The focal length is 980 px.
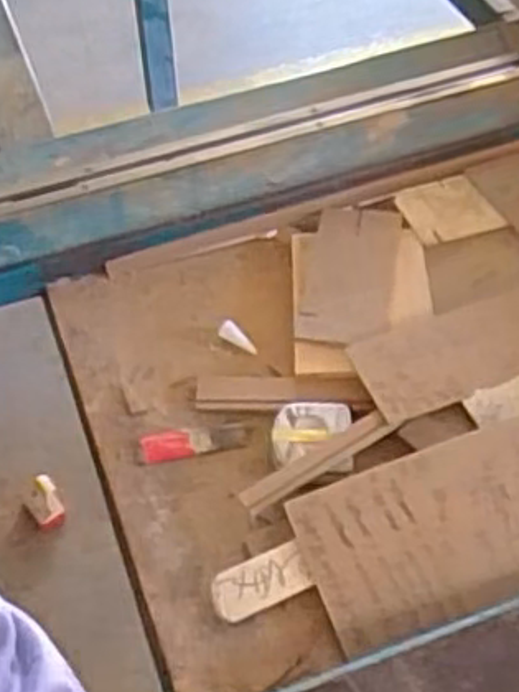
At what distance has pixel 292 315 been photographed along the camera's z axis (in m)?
0.734

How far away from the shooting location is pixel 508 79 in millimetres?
877

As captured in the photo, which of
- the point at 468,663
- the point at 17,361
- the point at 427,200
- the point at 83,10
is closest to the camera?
the point at 468,663

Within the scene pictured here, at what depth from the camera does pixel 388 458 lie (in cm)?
64.7

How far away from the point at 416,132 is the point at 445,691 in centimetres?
48.2

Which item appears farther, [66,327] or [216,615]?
[66,327]

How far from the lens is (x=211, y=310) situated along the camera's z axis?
2.451 ft

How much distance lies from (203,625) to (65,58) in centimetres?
207.3

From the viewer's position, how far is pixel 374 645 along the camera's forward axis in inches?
22.83

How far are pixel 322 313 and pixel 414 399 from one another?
100 mm

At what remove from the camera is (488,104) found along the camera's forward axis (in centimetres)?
85.9

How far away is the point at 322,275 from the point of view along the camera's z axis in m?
0.753

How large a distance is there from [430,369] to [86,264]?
0.903ft

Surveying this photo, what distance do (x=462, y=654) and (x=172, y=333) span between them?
1.019 feet

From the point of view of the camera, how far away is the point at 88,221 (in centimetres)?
76.0

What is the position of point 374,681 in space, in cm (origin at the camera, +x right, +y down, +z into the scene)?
(6.1, 17.7, 53.6)

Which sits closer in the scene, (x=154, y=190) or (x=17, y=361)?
(x=154, y=190)

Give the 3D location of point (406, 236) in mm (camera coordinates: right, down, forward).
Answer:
(118, -89, 785)

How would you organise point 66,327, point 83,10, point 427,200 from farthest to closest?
point 83,10 → point 427,200 → point 66,327

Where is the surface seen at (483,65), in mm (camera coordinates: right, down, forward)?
(205, -257, 884)

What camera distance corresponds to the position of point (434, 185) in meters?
0.819

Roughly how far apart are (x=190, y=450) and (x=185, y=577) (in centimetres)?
9.1
